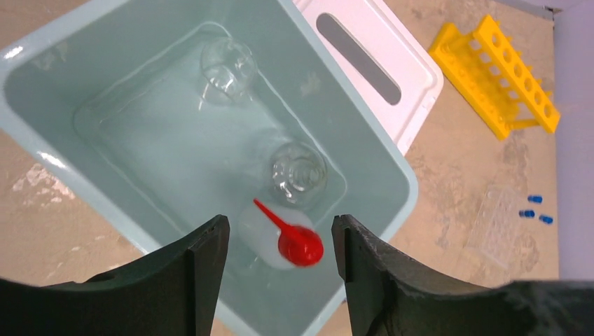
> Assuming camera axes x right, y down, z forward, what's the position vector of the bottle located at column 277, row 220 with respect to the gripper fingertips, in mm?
(-11, 15, 96)
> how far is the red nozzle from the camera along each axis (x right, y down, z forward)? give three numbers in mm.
(-1, 58, 246)
